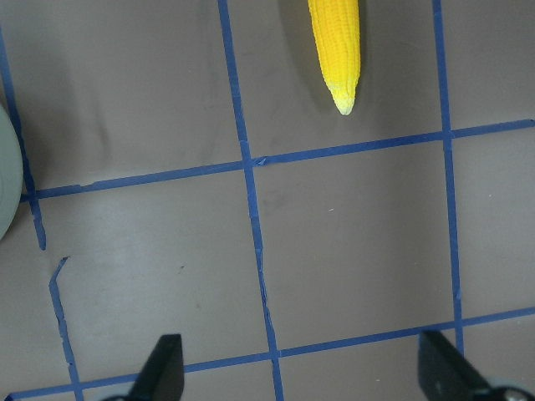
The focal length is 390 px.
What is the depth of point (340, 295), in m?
0.484
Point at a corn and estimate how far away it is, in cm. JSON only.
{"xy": [335, 17], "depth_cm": 38.9}
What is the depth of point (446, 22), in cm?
43.9
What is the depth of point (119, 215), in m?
0.450
